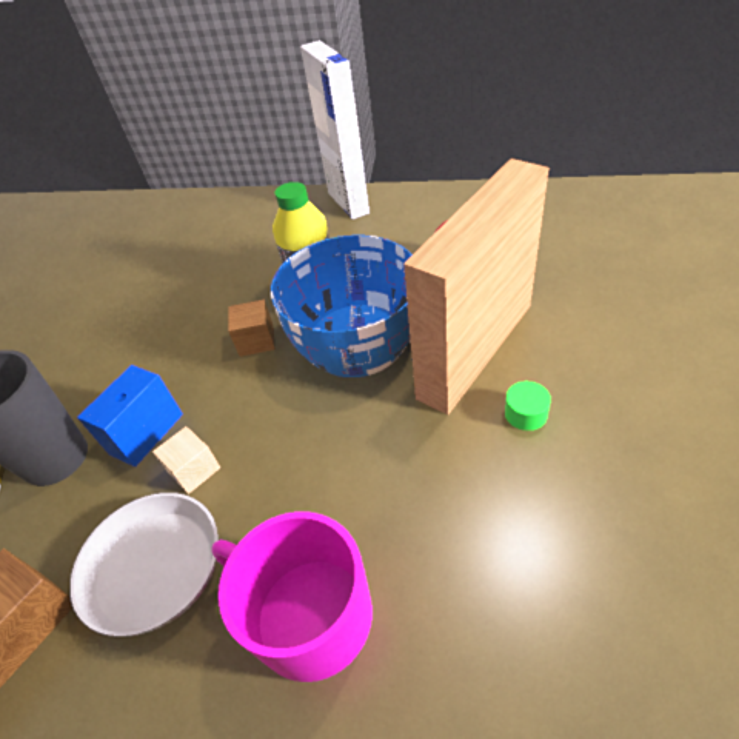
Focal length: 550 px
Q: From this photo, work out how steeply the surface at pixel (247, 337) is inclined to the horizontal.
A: approximately 90°
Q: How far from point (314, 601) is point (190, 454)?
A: approximately 6.1 inches
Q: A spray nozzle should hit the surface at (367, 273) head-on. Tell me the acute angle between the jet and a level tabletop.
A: approximately 13°
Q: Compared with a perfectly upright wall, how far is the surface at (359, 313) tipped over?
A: approximately 89°
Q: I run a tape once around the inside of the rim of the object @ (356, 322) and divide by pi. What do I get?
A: approximately 5.3 inches
